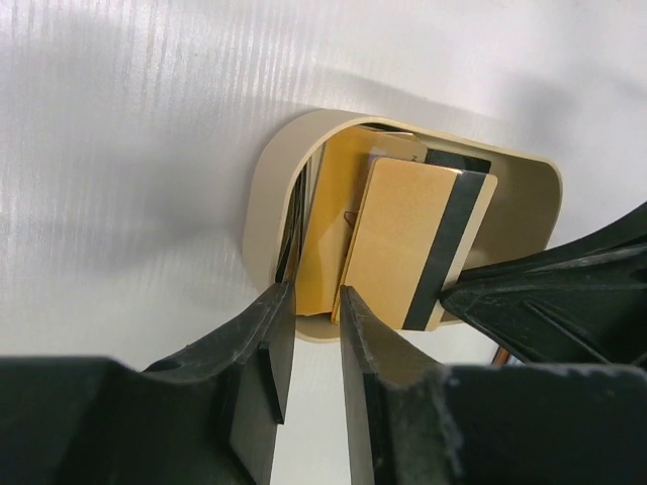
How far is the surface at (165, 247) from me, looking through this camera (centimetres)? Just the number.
17.3
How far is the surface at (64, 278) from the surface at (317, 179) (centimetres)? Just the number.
11.0
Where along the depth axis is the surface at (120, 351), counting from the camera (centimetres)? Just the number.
18.2
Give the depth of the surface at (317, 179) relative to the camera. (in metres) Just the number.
0.165
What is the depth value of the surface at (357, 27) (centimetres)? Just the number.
18.0
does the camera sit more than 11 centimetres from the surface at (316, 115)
Yes.
